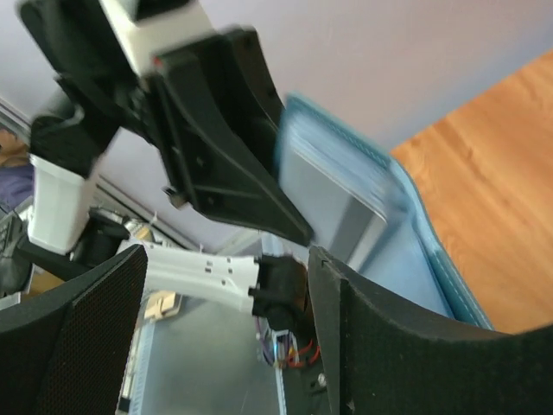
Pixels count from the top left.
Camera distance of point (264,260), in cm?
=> From where the picture was taken, point (264,260) is about 50.6 cm away.
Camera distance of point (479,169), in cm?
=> From where the picture was taken, point (479,169) is about 56.7 cm away.
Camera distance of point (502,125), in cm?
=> From where the picture was taken, point (502,125) is about 58.9 cm away.
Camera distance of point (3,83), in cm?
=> From where the picture was taken, point (3,83) is about 58.3 cm away.
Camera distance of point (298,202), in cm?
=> From where the picture was taken, point (298,202) is about 19.9 cm away.
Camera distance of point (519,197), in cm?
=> From where the picture was taken, point (519,197) is about 50.6 cm away.
